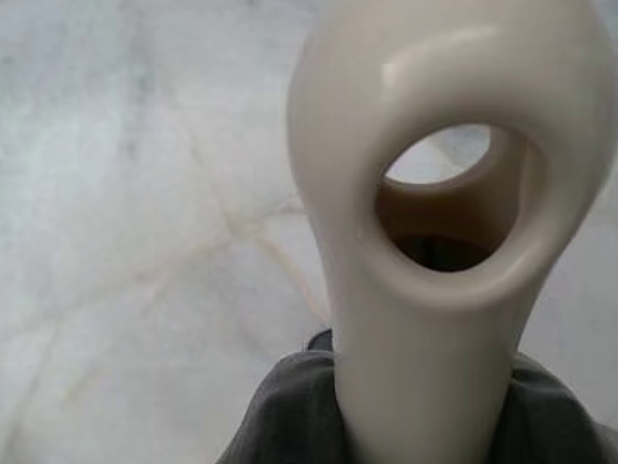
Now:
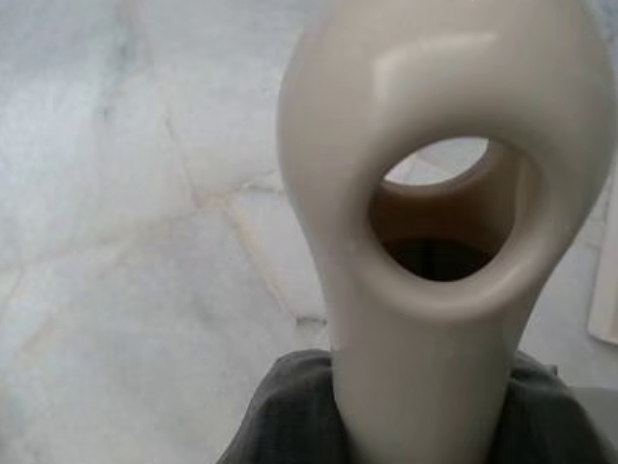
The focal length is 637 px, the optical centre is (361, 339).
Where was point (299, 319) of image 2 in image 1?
hidden
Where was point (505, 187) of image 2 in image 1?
on the gripper
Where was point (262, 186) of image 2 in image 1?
[295, 207]
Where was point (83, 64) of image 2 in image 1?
[102, 101]
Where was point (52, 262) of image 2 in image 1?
[90, 306]
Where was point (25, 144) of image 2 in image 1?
[51, 188]
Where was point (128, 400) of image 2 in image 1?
[182, 439]
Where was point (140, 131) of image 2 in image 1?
[168, 164]
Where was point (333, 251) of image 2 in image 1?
moved
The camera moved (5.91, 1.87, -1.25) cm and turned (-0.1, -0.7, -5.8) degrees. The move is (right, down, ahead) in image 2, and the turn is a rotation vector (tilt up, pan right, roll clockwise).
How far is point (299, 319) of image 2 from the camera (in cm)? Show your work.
In image 1: hidden, so can't triangulate
Estimated depth ≈ 65.4 cm
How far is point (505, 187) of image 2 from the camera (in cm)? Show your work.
In image 1: it moves with the camera, so can't triangulate
Estimated depth ≈ 6.5 cm
